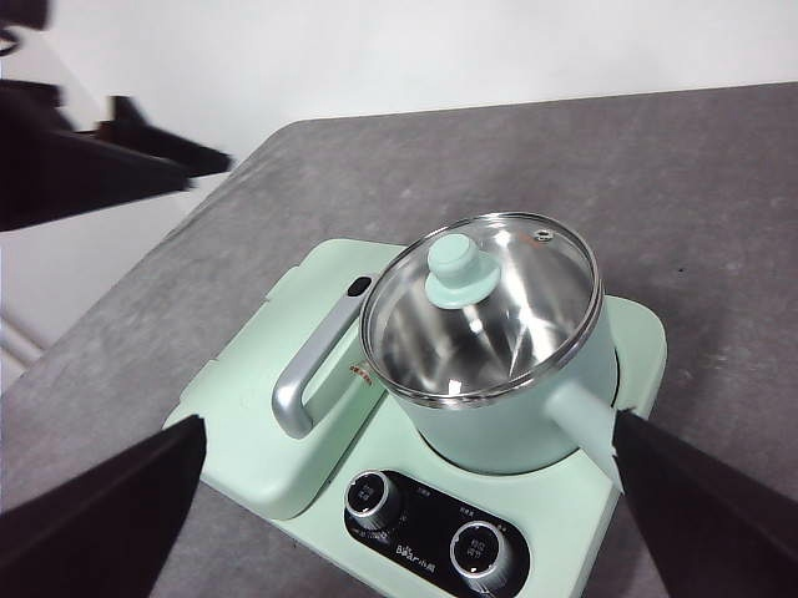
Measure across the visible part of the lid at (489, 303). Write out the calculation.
Actual size ≈ 15.5 cm
Edges: (367, 360), (592, 257)
Size in pixels = √((592 − 367)² + (360 − 257)²) = 247 px
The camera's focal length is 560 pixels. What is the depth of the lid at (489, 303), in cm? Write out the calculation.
Depth = focal length × actual size / size in pixels = 560 × 15.5 / 247 = 35.1 cm
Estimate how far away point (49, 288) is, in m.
1.14
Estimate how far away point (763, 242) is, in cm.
48.0
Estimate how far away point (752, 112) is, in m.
0.60
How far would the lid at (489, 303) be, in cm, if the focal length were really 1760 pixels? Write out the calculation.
Depth = focal length × actual size / size in pixels = 1760 × 15.5 / 247 = 110.4 cm
